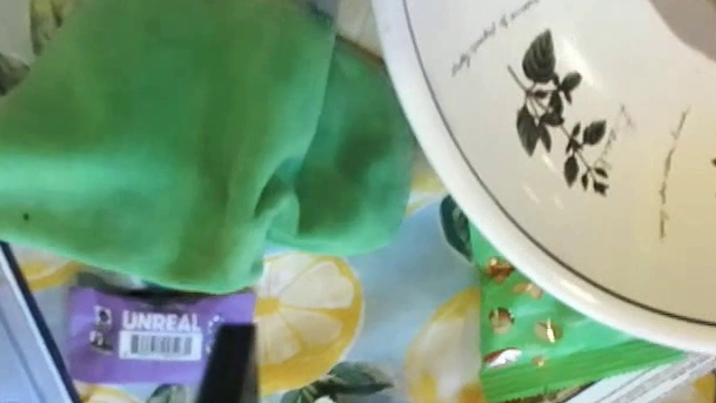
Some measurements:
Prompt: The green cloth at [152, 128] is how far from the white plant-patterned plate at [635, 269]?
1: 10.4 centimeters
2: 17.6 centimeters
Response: 2

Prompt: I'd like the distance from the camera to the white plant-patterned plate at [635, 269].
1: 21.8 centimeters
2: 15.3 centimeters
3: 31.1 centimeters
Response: 3

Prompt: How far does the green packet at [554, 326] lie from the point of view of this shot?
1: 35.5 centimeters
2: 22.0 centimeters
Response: 1

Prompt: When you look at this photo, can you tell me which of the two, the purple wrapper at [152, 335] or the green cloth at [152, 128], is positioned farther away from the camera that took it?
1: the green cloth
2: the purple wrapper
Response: 2

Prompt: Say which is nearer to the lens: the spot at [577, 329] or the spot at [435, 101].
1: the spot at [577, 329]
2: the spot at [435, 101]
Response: 2

